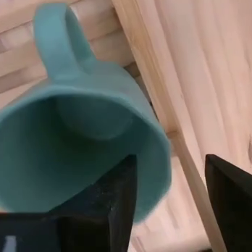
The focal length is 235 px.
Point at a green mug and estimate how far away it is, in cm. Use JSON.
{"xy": [69, 148], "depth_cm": 17.9}
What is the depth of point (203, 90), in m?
0.205
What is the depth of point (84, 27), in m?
0.170
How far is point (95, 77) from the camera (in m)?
0.107
